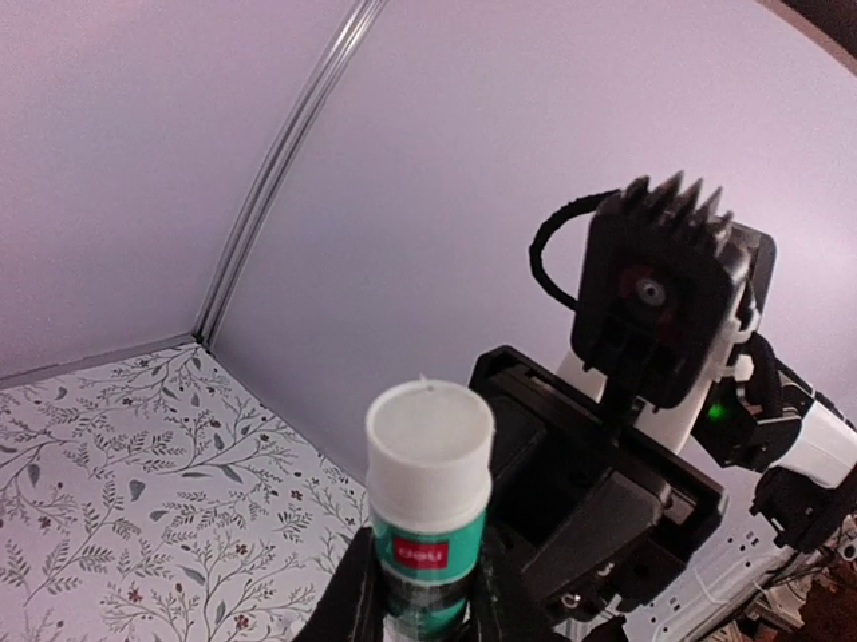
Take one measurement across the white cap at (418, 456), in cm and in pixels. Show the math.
Physical span ≈ 1.6 cm
Edge pixels: (368, 456), (489, 456)
Span in pixels = 489 - 368 = 121 px
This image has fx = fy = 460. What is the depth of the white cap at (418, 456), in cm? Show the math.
Depth = focal length · physical span / span in pixels = 460 · 1.6 / 121 = 6.1 cm
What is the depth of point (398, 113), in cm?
62.1
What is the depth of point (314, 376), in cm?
71.0
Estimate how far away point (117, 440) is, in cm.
44.2
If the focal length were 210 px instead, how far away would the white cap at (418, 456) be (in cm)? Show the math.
Depth = focal length · physical span / span in pixels = 210 · 1.6 / 121 = 2.8 cm
